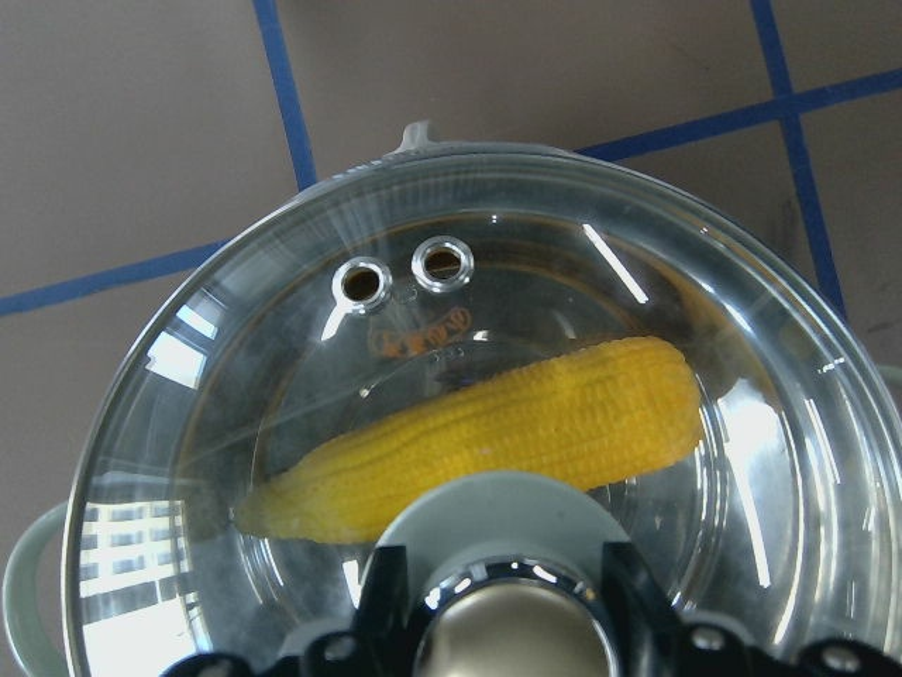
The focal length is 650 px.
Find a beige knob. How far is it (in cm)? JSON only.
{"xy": [516, 645], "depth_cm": 12.4}
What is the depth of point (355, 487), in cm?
23.0
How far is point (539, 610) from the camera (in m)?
0.13
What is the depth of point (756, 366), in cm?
20.7
